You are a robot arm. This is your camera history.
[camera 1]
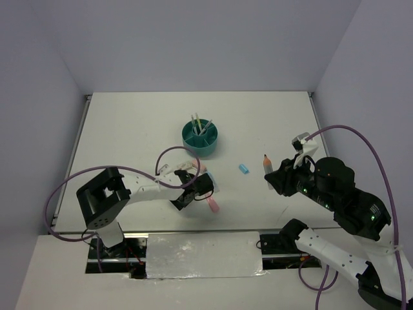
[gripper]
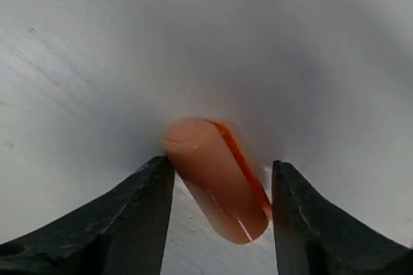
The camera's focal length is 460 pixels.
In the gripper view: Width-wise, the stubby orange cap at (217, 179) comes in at 2.1 cm.
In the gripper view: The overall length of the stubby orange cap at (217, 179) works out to 4.4 cm.
